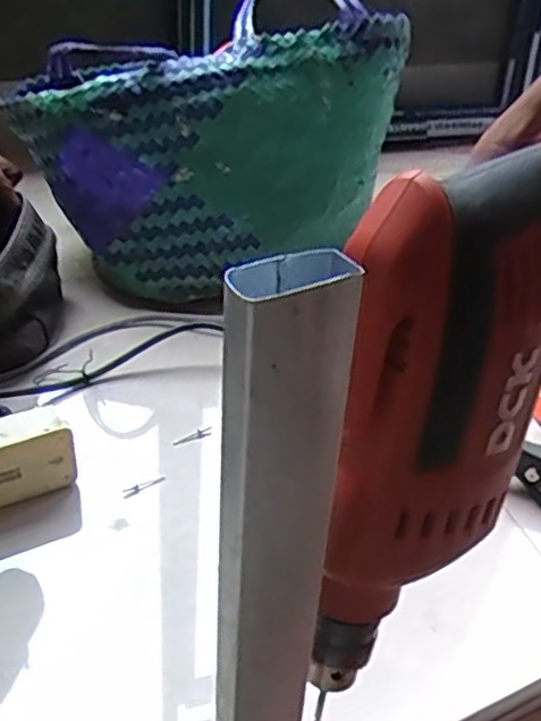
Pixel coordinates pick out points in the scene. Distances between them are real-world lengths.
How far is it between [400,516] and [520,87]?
1130mm

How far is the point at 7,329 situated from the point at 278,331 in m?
0.561

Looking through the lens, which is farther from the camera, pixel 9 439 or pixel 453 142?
pixel 453 142

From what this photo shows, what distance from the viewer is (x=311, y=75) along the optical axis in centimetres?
82.4

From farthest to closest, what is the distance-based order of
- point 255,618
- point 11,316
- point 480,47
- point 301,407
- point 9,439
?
point 480,47 > point 11,316 > point 9,439 > point 255,618 > point 301,407

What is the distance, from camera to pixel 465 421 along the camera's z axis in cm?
25.6

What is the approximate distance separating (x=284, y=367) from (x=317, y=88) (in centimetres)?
68.7

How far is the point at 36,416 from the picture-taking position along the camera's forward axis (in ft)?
1.861

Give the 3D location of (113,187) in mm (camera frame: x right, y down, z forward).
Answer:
(-166, -183, 807)

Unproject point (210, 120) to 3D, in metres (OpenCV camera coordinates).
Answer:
(-0.064, -0.251, 0.813)

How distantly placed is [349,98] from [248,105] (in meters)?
0.110

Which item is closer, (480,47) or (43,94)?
(43,94)

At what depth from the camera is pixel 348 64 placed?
32.66 inches

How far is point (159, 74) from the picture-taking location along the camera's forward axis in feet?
2.654

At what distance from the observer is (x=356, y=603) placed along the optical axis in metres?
0.289

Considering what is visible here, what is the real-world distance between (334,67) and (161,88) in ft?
0.599

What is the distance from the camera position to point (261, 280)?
209mm

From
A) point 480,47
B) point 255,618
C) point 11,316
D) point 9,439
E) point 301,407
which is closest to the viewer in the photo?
point 301,407

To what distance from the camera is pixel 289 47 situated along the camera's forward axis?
827mm

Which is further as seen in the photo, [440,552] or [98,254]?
[98,254]

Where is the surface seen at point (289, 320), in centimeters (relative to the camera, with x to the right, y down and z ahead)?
(0.5, -1.0, 19.7)

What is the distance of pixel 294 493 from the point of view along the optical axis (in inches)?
9.34

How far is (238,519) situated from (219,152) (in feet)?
2.123
